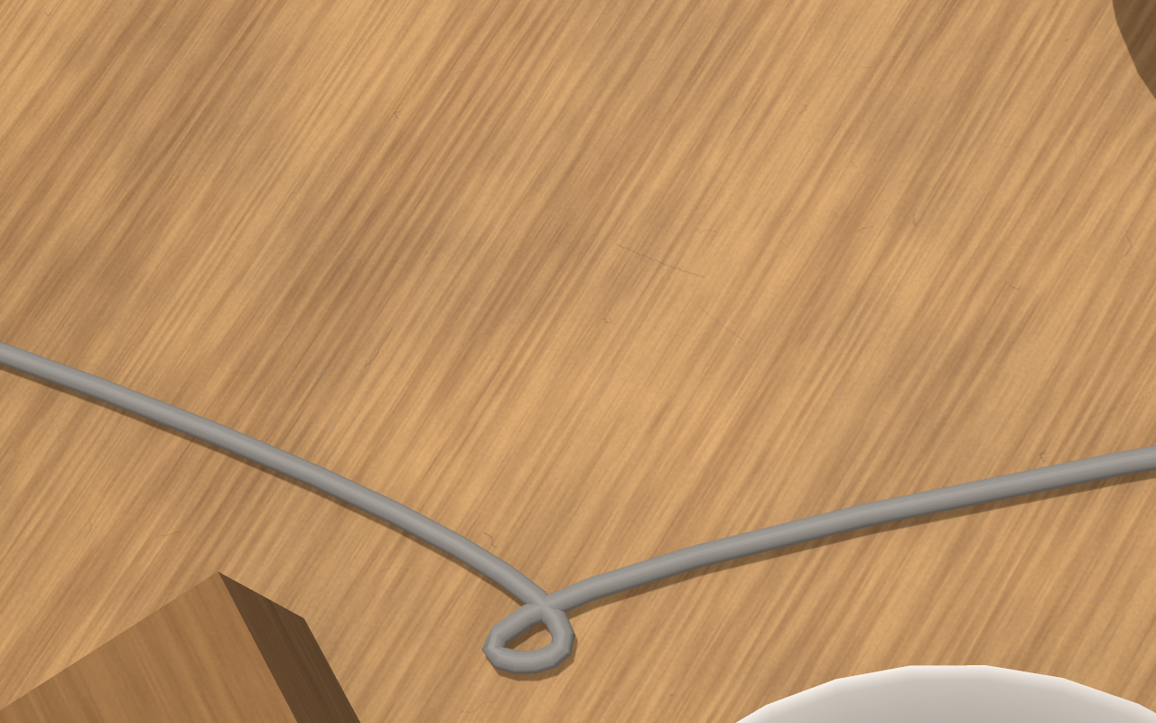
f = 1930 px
> Tell me the distance from the camera to the point at (220, 666). Report lengths in cm. Just the number.
36.5
> Quick one: depth of the point at (214, 433) in cm? Just the number.
43.1
> The point at (269, 696) closer than 20 centimeters to the lens? Answer yes or no.
no
